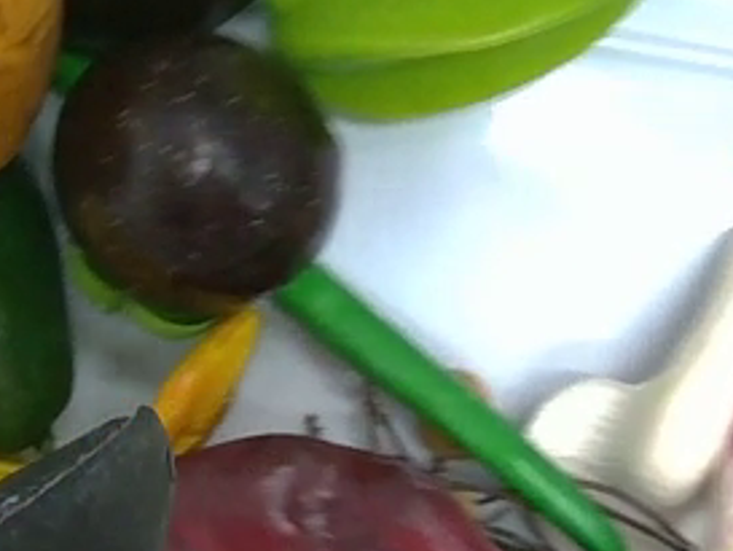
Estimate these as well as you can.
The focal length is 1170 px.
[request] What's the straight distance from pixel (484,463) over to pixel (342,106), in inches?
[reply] Just about 3.8 inches.
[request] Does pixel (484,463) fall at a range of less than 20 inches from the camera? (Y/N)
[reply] Y
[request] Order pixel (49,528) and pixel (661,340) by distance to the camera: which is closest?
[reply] Pixel (49,528) is nearer.
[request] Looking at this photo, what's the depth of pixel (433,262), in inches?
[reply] The depth is 12.3 inches.
